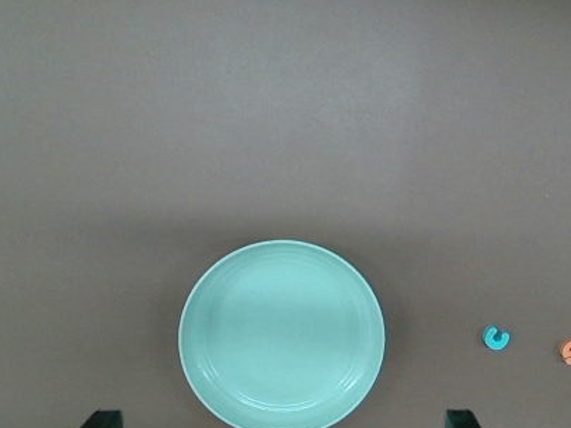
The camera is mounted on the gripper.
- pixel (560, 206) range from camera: 20.7 inches
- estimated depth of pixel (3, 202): 21.0 inches
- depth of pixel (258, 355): 21.4 inches
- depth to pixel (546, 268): 21.0 inches
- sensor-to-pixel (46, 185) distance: 20.9 inches
